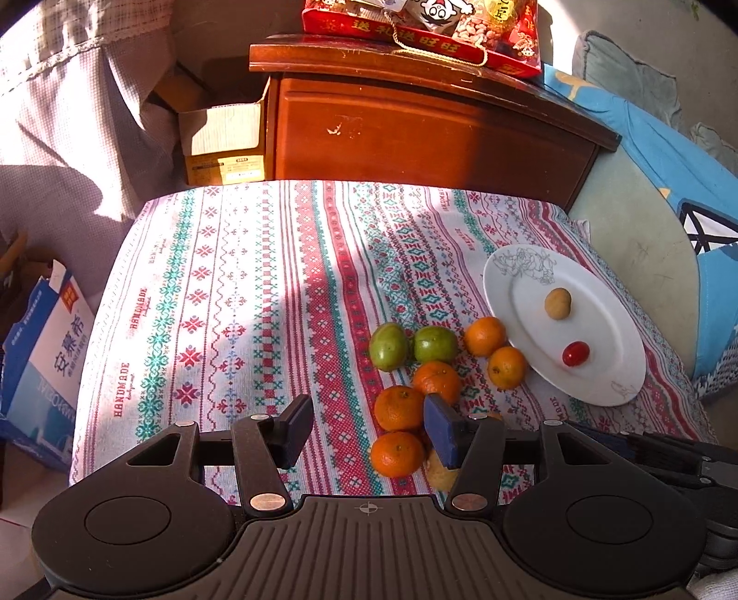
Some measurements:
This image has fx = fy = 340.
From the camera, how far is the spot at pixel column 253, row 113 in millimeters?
The spot at pixel column 253, row 113 appears at a camera distance of 406 millimetres.

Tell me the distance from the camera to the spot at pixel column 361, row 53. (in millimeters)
From where the picture was taken, the spot at pixel column 361, row 53 is about 260 millimetres away.

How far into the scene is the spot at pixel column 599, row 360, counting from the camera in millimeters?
The distance from the camera to the spot at pixel column 599, row 360 comes out to 279 millimetres.

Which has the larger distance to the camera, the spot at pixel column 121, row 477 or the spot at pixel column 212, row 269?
Out of the spot at pixel column 121, row 477 and the spot at pixel column 212, row 269, the one further from the camera is the spot at pixel column 212, row 269.

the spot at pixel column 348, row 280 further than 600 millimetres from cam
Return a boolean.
False

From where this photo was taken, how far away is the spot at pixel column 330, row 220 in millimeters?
The distance from the camera to the spot at pixel column 330, row 220 comes out to 338 millimetres.

